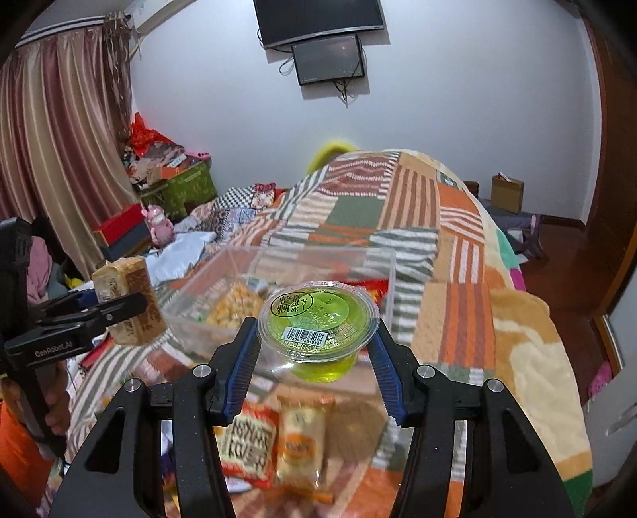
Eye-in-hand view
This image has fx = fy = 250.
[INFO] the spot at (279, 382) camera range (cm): 23.9
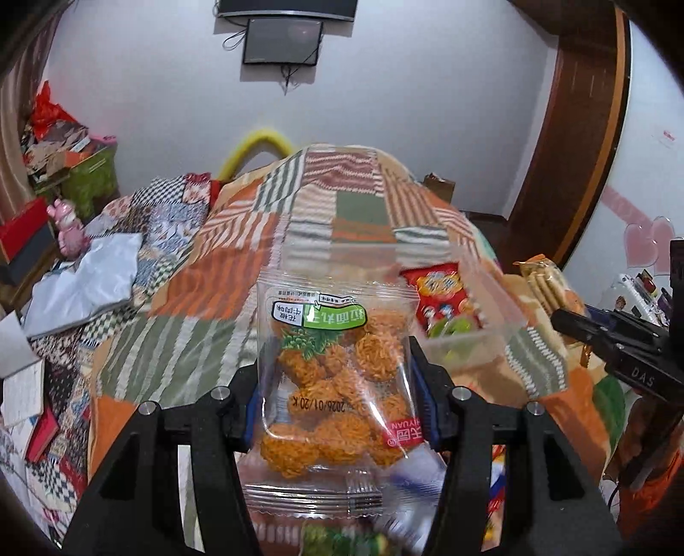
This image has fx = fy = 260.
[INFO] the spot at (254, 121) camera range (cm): 123.3
